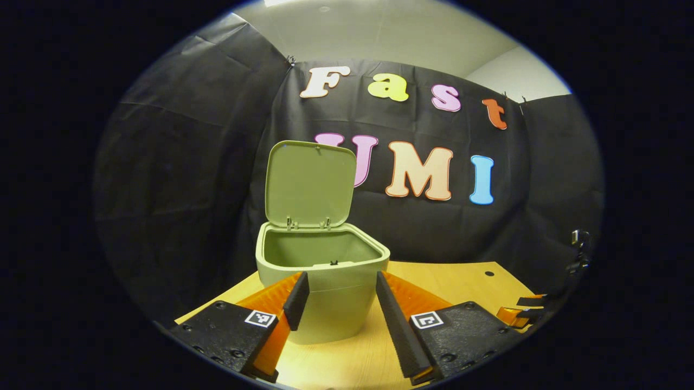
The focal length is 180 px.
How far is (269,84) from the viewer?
68.9 centimetres

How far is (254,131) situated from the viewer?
0.728 m

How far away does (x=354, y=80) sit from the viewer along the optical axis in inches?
28.66

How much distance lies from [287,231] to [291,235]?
0.017 meters

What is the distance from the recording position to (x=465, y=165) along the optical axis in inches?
26.61

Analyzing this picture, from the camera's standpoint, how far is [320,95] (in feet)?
2.495

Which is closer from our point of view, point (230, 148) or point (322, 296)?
point (322, 296)

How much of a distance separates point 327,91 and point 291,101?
0.204m

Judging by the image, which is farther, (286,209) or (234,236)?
(234,236)

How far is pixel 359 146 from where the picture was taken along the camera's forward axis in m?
0.746

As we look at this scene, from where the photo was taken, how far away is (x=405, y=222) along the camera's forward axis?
29.19 inches

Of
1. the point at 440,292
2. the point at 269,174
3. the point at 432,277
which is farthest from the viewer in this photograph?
the point at 432,277

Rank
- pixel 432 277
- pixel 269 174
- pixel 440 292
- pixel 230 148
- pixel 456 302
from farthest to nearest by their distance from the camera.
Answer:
pixel 230 148
pixel 432 277
pixel 440 292
pixel 456 302
pixel 269 174

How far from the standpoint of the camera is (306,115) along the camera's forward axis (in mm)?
771

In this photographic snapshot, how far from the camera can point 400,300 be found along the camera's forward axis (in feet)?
0.297

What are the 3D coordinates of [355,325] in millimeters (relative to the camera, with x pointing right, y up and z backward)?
(15, -254, -218)

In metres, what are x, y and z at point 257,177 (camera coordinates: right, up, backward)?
(-0.470, 0.113, -0.802)

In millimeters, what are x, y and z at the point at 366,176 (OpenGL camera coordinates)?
(86, 105, -752)

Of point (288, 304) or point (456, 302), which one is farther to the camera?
point (456, 302)

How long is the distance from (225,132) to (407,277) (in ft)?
3.225

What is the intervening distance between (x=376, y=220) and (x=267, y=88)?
99.6 cm

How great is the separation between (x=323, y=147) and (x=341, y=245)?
0.782 feet

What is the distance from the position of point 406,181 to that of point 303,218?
0.546m
